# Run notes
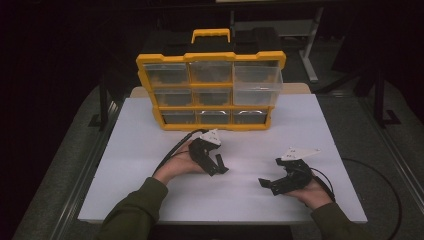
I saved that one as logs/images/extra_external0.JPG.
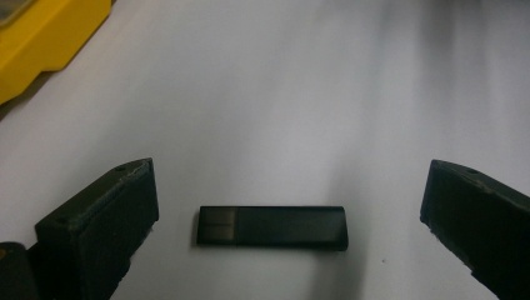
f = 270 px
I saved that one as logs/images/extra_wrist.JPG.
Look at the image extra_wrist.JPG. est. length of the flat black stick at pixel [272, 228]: 6.0 cm
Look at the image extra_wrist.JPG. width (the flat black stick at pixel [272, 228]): 1.6 cm
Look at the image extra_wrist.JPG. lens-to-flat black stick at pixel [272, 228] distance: 11.0 cm
